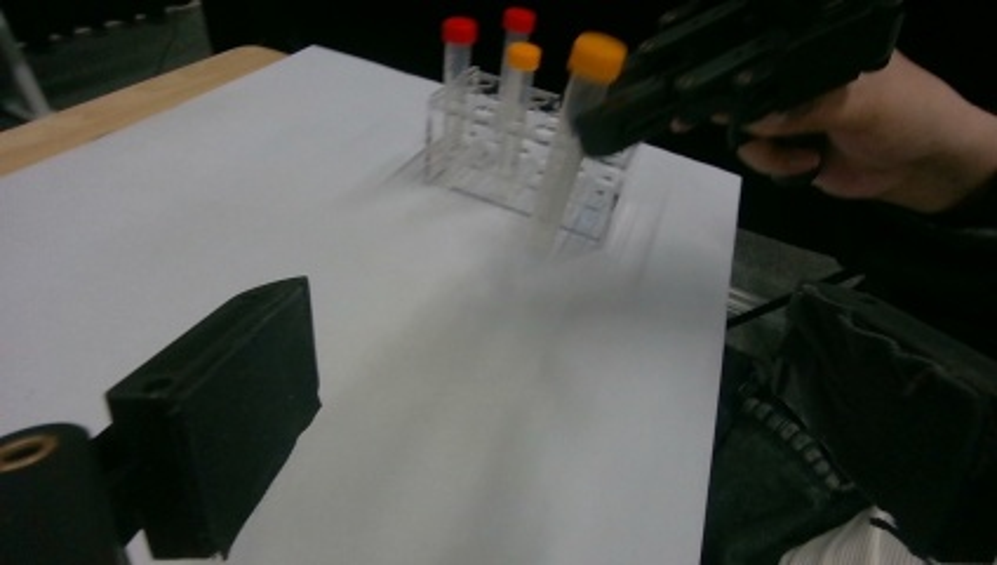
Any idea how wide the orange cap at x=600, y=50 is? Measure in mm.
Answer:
21 millimetres
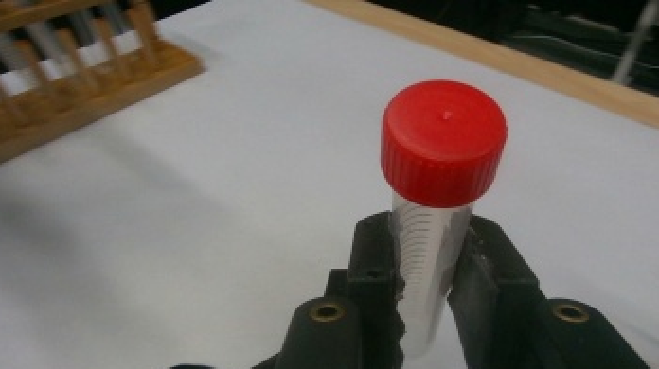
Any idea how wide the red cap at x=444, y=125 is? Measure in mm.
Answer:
16 millimetres
